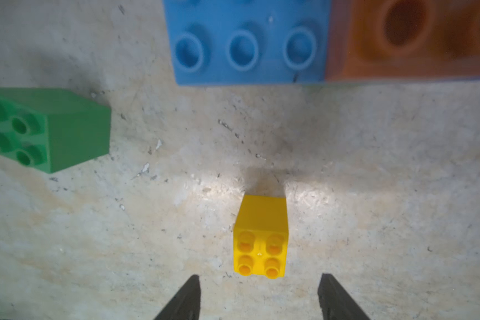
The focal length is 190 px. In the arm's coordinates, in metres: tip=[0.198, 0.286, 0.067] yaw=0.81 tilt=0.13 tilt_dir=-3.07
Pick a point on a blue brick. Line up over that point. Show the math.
Blue brick: pixel (241, 39)
Where the gripper would land: (267, 252)
Offset right in the picture ≈ -0.008 m
Offset up in the picture ≈ 0.096 m
Picture right, in the arm's axes = (cos(yaw), sin(yaw)) = (cos(0.81), sin(0.81)) = (0.689, 0.724)
Picture up, in the arm's axes = (-sin(yaw), cos(yaw)) = (-0.724, 0.689)
Move = offset right × picture right + offset up × picture up = -0.008 × (0.689, 0.724) + 0.096 × (-0.724, 0.689) = (-0.075, 0.060) m
New position = tip + move = (0.198, 0.286) + (-0.075, 0.060) = (0.123, 0.346) m
Distance to move = √((-0.075)² + 0.060²) = 0.096 m
Lined up to begin with (within 0.02 m)? 0.096 ≥ 0.02, so no
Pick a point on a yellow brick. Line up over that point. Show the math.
Yellow brick: pixel (261, 225)
Where the gripper would land: (267, 252)
Offset right in the picture ≈ -0.005 m
Offset up in the picture ≈ 0.012 m
Picture right, in the arm's axes = (cos(yaw), sin(yaw)) = (cos(0.81), sin(0.81)) = (0.689, 0.724)
Picture up, in the arm's axes = (-sin(yaw), cos(yaw)) = (-0.724, 0.689)
Move = offset right × picture right + offset up × picture up = -0.005 × (0.689, 0.724) + 0.012 × (-0.724, 0.689) = (-0.012, 0.005) m
New position = tip + move = (0.198, 0.286) + (-0.012, 0.005) = (0.186, 0.291) m
Distance to move = √((-0.012)² + 0.005²) = 0.013 m
Lined up to begin with (within 0.02 m)? 0.013 < 0.02, so yes
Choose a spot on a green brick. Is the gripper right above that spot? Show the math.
Green brick: pixel (54, 124)
Where the gripper would land: (267, 252)
Offset right in the picture ≈ -0.112 m
Offset up in the picture ≈ 0.066 m
Picture right, in the arm's axes = (cos(yaw), sin(yaw)) = (cos(0.81), sin(0.81)) = (0.689, 0.724)
Picture up, in the arm's axes = (-sin(yaw), cos(yaw)) = (-0.724, 0.689)
Move = offset right × picture right + offset up × picture up = -0.112 × (0.689, 0.724) + 0.066 × (-0.724, 0.689) = (-0.125, -0.036) m
New position = tip + move = (0.198, 0.286) + (-0.125, -0.036) = (0.073, 0.250) m
Distance to move = √((-0.125)² + (-0.036)²) = 0.130 m
Lined up (within 0.02 m)? 0.130 ≥ 0.02, so no
